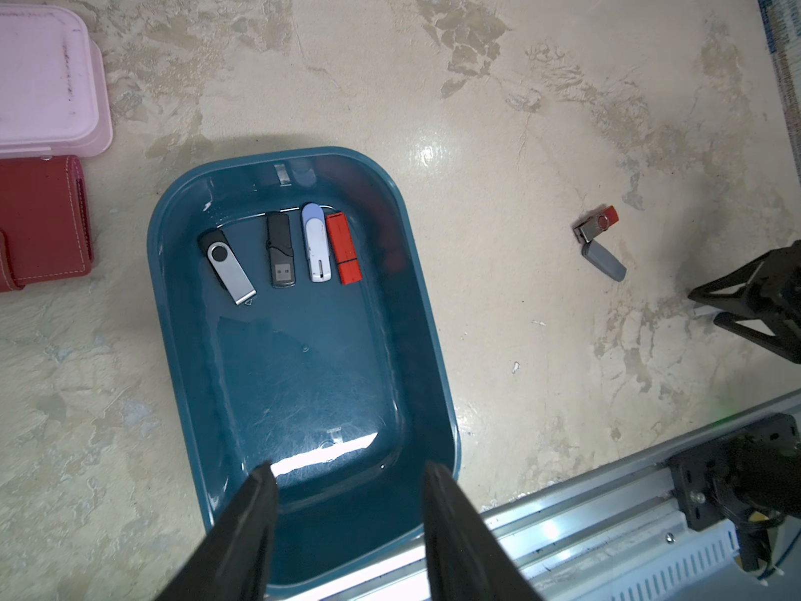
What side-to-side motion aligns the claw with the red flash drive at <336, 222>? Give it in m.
left: 0.015m
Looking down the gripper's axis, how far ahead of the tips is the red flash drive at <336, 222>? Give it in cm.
20.9cm
